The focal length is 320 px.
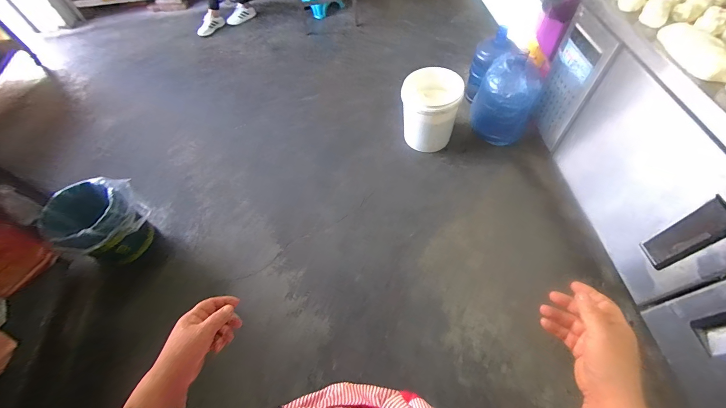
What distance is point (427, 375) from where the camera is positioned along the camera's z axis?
126.8 centimetres

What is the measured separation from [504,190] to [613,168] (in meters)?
0.473

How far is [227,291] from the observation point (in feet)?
4.897

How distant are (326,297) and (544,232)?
3.445 ft

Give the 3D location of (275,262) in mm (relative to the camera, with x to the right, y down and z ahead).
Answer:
(-427, 286, 1554)

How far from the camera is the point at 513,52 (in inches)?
62.00

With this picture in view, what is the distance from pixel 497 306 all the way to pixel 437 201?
1.919 feet

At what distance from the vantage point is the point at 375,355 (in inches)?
51.35

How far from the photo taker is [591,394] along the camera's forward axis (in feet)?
1.140

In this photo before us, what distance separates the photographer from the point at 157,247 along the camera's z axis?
1.588 meters

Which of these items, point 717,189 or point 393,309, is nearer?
point 717,189

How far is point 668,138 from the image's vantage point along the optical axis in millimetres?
1011

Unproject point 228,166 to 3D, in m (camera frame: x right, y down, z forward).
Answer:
(-0.769, -0.216, 1.823)

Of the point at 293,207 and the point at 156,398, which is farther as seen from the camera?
the point at 293,207

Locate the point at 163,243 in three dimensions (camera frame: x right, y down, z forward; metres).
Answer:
(-1.001, 0.199, 1.599)

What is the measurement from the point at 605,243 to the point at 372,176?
1.124 m

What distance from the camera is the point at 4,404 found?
3.834 ft

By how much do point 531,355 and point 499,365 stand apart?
127 millimetres

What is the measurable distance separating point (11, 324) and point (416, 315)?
1577 millimetres

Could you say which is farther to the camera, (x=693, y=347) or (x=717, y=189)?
(x=693, y=347)

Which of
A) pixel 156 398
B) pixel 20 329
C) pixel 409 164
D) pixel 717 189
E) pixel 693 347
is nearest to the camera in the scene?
pixel 156 398

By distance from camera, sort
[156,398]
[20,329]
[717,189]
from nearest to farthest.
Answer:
[156,398] → [717,189] → [20,329]

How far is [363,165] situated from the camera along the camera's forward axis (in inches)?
75.59
